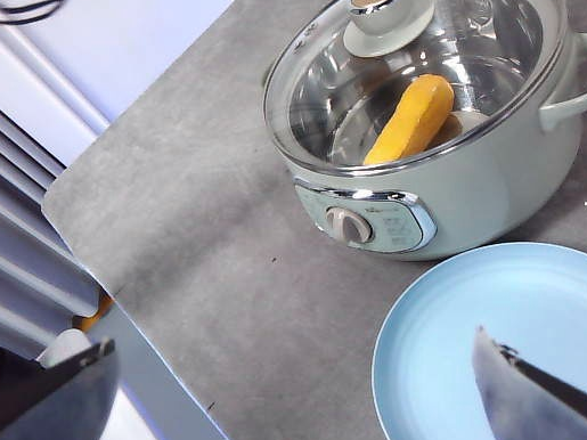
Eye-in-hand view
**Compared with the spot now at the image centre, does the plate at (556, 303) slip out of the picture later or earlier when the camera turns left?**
earlier

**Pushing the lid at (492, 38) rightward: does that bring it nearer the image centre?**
no

